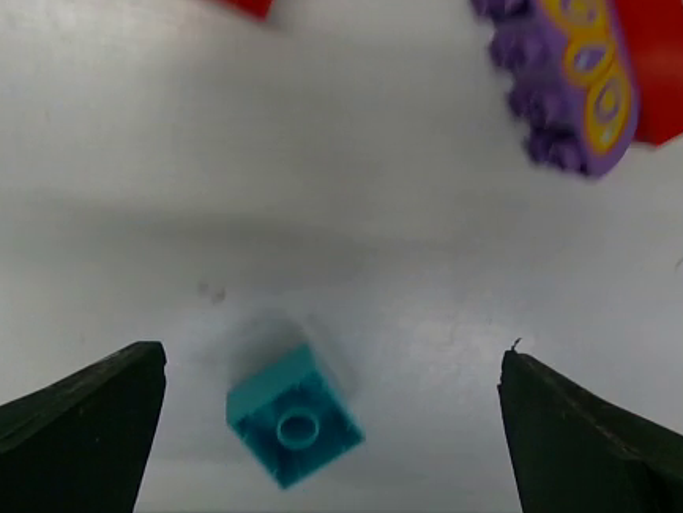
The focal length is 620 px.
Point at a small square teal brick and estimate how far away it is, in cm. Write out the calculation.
Location: (287, 414)
Endpoints: (260, 372), (319, 467)
Size in the image = sqrt((319 - 260)^2 + (467 - 372)^2) = 112 px
Physical size ≈ 3.5 cm
Depth = focal length * physical size / size in the image = 620 * 3.5 / 112 = 19.4 cm
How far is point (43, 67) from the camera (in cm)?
16.3
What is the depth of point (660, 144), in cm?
17.1
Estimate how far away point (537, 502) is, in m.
0.117
